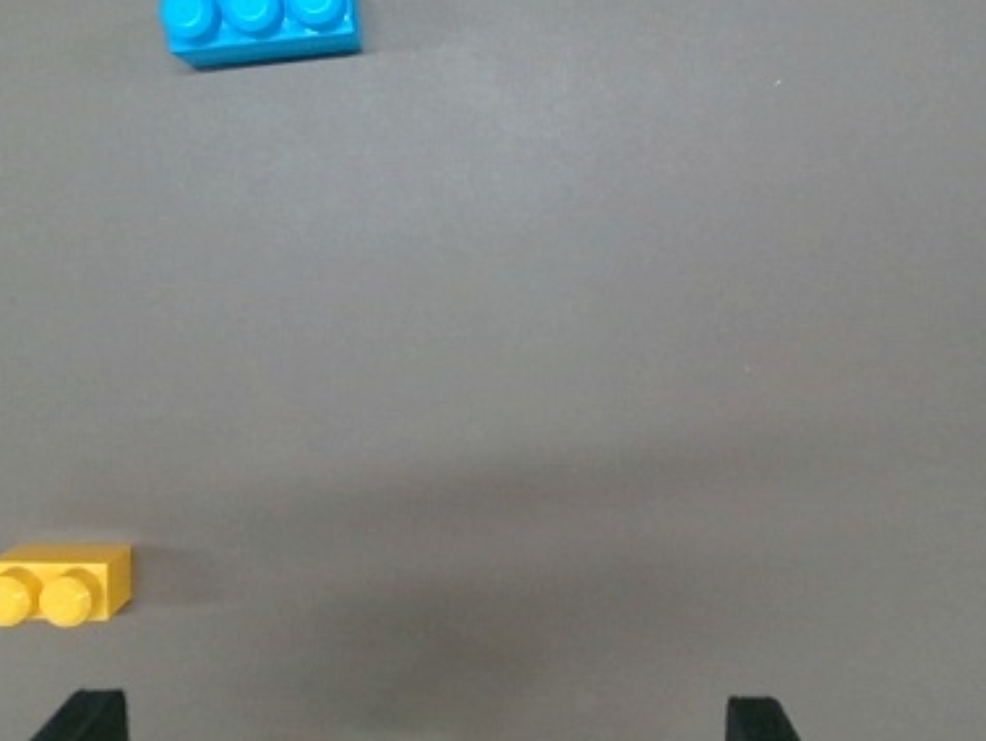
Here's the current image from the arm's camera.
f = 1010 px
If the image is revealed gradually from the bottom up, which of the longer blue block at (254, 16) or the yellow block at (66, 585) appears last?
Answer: The longer blue block
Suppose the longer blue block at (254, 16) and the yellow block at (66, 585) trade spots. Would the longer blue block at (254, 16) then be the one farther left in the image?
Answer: Yes
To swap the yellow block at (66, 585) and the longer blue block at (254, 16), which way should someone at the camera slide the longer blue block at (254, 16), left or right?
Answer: Left
